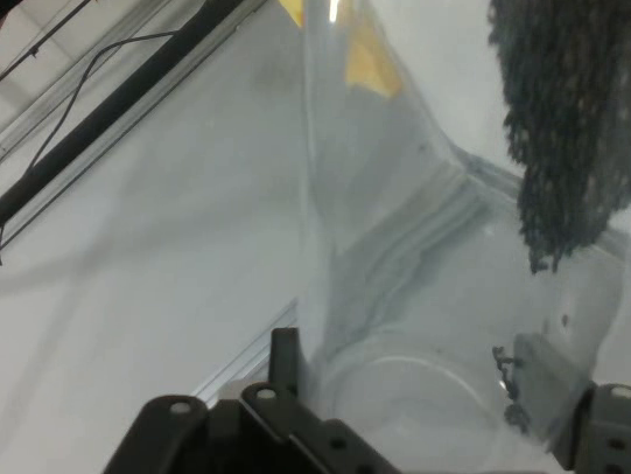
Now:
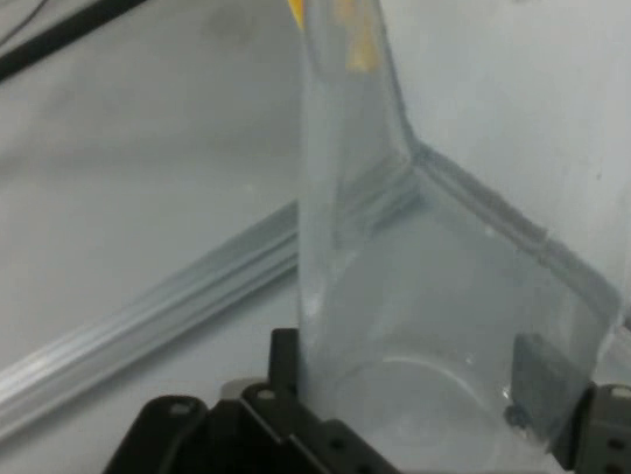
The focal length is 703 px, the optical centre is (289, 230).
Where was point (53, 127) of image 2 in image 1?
[130, 209]
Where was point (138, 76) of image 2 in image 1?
[199, 143]
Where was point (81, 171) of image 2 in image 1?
[161, 245]
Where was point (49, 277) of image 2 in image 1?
[147, 354]
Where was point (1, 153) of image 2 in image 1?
[89, 243]
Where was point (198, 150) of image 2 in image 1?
[265, 201]
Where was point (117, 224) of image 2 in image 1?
[200, 290]
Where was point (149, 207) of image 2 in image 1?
[228, 267]
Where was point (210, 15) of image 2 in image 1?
[256, 69]
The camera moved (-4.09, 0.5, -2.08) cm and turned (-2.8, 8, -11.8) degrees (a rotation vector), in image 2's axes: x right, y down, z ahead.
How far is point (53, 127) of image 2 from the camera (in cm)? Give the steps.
Match in image 1: (130, 209)
Lens distortion: small
Corrected for the turn = (130, 209) rotated by (2.8, -8, 11.8) degrees = (34, 129)
Parallax in x = 34 - 53 = -19 px
Pixels from centre = 34 - 289 = -255 px
Depth = (focal length · move right - pixels from centre · move ahead) / parallax = (703 · (-4.09) - (-255) · (-2.08)) / (-19) = (-2875.27 - 530.4) / (-19) = -3405.67 / (-19) = 179.2 cm
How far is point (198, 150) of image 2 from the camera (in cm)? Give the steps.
Match in image 1: (265, 201)
Lens distortion: small
Corrected for the turn = (265, 201) rotated by (2.8, -8, 11.8) degrees = (176, 151)
Parallax in x = 176 - 198 = -22 px
Pixels from centre = 176 - 289 = -113 px
Depth = (focal length · move right - pixels from centre · move ahead) / parallax = (703 · (-4.09) - (-113) · (-2.08)) / (-22) = (-2875.27 - 235.04) / (-22) = -3110.31 / (-22) = 141.4 cm
